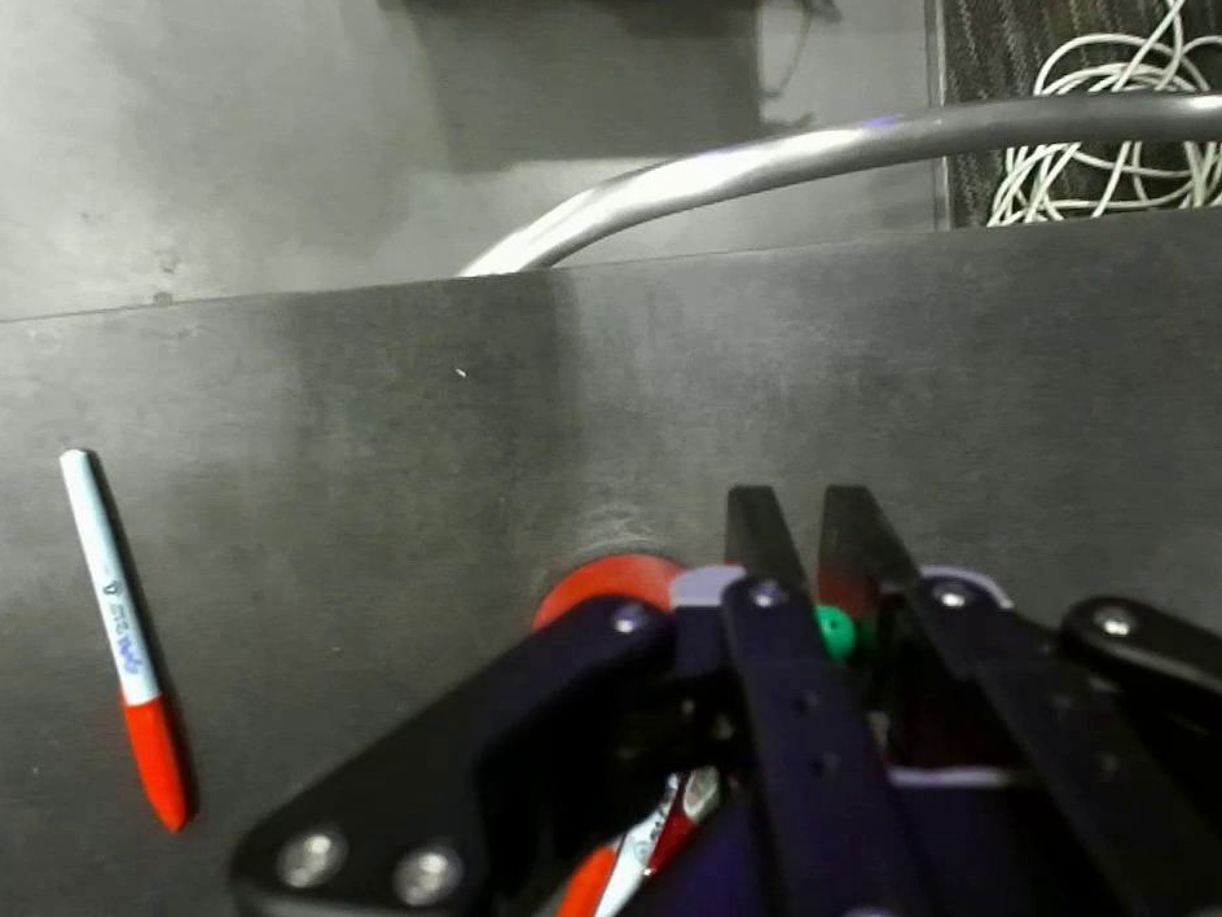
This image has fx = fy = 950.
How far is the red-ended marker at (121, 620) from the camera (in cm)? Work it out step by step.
True size: about 14.5 cm
Edges: (78, 449), (175, 831)
Apparent size = sqrt((175 - 78)^2 + (831 - 449)^2) = 394 px
Distance = focal length * true size / apparent size = 950 * 14.5 / 394 = 35.0 cm
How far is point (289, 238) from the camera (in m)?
1.143
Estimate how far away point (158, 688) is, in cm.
34.9
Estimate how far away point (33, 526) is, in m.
0.335
